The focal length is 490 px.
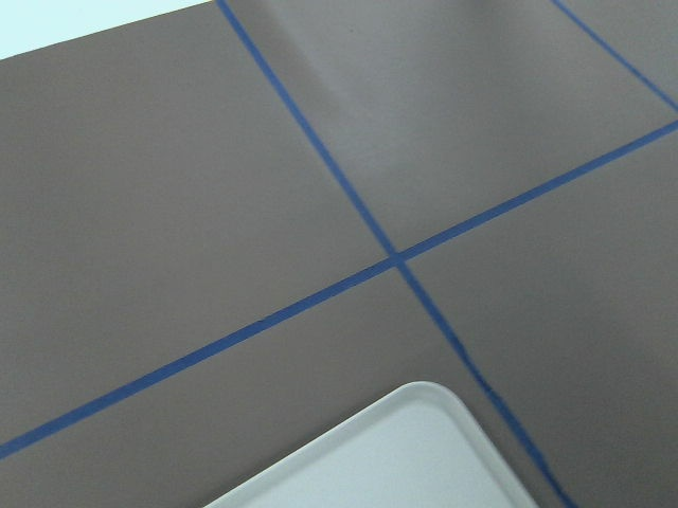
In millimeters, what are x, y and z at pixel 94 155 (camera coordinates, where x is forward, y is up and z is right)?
(494, 102, -246)

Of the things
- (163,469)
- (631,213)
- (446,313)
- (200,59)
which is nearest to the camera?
(163,469)

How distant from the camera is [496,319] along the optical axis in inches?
15.80

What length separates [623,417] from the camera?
364 millimetres

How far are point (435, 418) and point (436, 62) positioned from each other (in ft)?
1.204

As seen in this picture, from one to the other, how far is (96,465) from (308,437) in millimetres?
159

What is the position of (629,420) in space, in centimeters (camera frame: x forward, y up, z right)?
(36.2, -12.1, 21.4)

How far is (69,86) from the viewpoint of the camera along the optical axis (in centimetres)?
53.7

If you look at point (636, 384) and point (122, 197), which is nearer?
point (636, 384)

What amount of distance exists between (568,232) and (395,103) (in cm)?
21.1

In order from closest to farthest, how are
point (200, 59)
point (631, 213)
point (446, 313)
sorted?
point (446, 313) < point (631, 213) < point (200, 59)

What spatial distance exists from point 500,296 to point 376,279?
104 millimetres

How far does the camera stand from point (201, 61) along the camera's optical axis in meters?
0.543

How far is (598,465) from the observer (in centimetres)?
35.0

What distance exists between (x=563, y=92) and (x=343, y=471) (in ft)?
1.380

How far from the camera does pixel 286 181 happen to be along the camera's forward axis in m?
0.470

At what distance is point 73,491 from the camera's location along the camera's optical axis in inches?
14.16

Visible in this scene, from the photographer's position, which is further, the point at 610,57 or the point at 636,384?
the point at 610,57

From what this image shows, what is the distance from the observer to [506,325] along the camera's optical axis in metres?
0.399

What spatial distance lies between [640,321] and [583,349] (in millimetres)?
55

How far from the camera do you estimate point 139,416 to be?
0.381 meters

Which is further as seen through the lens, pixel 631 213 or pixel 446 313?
pixel 631 213

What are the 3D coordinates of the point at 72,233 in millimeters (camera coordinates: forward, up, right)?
(455, 22, -247)
